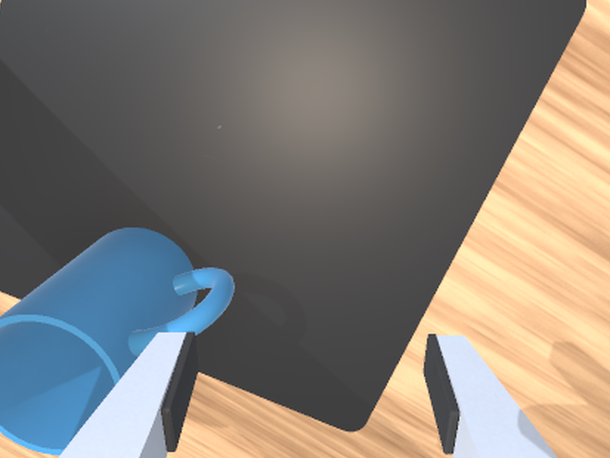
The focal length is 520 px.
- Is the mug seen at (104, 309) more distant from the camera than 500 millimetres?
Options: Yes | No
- No
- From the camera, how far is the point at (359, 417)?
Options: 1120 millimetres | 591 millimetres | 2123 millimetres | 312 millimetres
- 312 millimetres
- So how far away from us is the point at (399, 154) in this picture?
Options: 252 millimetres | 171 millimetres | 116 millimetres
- 252 millimetres
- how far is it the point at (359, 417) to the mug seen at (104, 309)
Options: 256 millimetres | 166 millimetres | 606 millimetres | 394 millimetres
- 166 millimetres
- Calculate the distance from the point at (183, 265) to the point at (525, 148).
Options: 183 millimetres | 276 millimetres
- 183 millimetres
